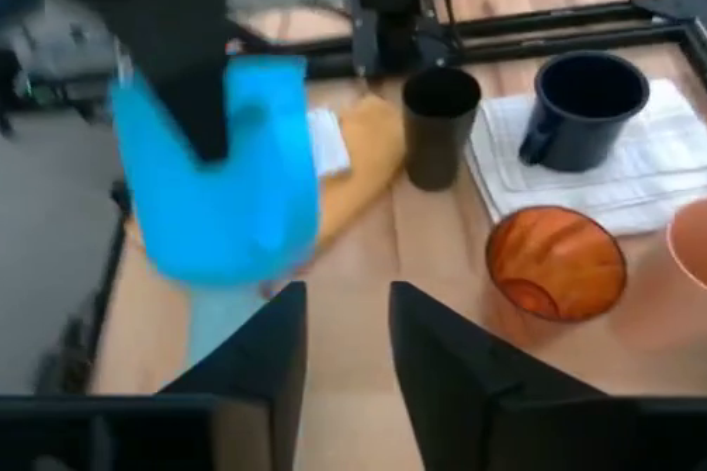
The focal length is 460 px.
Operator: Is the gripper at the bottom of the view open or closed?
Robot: It is open.
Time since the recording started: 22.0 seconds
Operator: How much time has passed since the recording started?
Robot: 22.0 seconds have passed since the recording started.
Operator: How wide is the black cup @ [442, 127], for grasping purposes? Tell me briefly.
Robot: Somewhere near 6.1 centimeters.
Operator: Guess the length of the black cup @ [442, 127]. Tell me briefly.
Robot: That's around 13.4 centimeters.
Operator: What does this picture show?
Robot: It shows a gripper's view of a wooden table with several cups, folded cloth and a blurry bright blue object.
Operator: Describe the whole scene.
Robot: A wooden table holds several cups, including dark ones, an orange-brown one and a pinkish one at the right edge, with one dark mug resting on a folded white cloth. A blurry bright blue object is near a dark gripper-like part at the upper left, and an orange-yellow cloth-like item lies behind it. Black gripper fingers reach in from the bottom, and black metal bars run along the back of the table.
